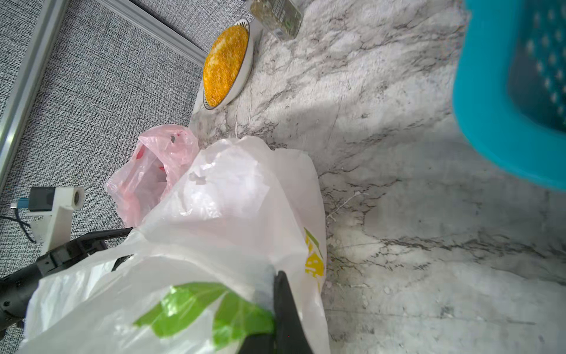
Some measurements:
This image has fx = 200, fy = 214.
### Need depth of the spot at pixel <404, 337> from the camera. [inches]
approx. 5.8 in

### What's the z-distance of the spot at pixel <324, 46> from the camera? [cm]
approx. 29.4 cm

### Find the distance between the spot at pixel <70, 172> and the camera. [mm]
approx. 596 mm

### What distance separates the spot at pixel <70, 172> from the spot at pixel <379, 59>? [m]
approx. 0.833 m

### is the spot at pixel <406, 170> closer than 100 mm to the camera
no

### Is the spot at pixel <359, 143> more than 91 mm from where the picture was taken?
yes

